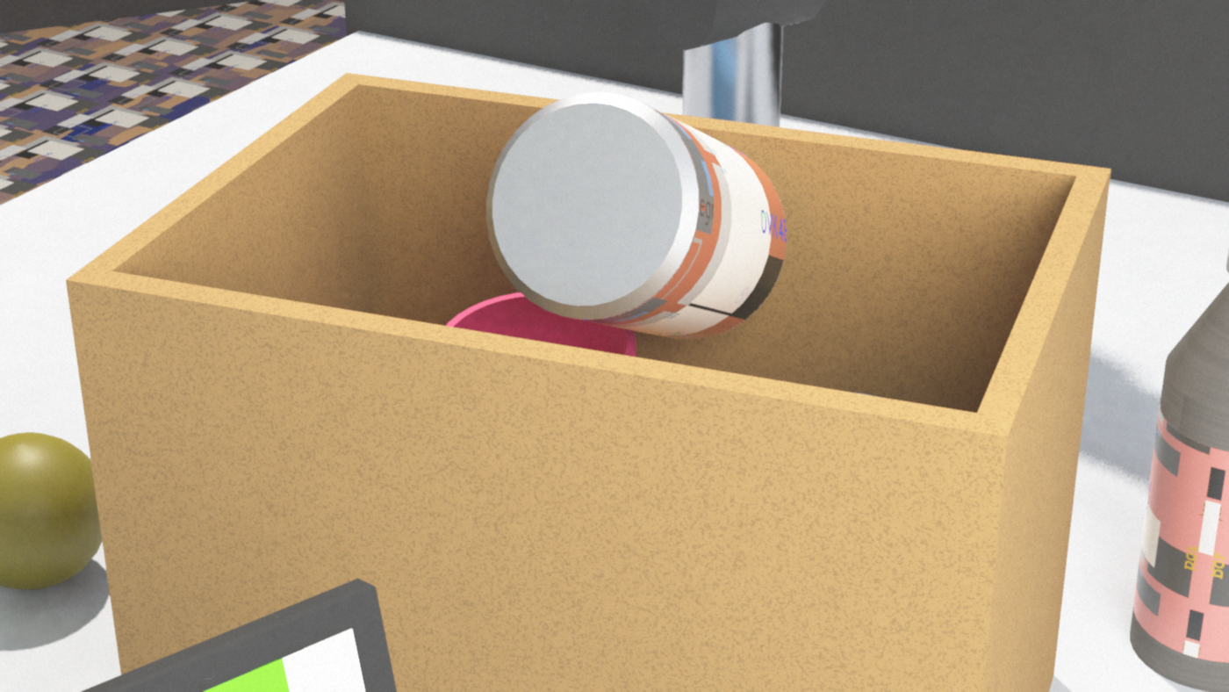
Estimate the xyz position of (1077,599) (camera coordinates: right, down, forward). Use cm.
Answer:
(19.7, 10.8, 89.1)

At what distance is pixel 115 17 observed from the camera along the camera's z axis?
4121 mm

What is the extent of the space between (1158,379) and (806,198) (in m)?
0.359

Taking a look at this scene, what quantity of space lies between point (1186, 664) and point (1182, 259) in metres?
0.408

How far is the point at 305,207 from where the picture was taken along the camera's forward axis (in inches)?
31.26

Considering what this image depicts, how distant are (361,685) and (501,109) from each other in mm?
325

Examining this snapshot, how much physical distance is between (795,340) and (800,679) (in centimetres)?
19.8

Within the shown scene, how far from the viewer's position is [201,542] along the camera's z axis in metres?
0.696

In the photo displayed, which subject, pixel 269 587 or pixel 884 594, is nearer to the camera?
pixel 884 594

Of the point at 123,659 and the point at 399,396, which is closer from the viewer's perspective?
the point at 399,396

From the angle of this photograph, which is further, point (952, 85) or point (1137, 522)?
point (952, 85)

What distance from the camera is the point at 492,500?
2.121 ft

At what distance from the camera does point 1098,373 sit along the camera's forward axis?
106.9cm

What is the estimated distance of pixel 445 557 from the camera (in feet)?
2.175

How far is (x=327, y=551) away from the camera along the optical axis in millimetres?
679

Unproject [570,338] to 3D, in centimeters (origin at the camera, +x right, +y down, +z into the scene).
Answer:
(-1.7, -0.3, 79.9)

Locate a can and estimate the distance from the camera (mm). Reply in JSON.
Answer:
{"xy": [634, 219], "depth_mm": 670}

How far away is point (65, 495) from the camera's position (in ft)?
2.856
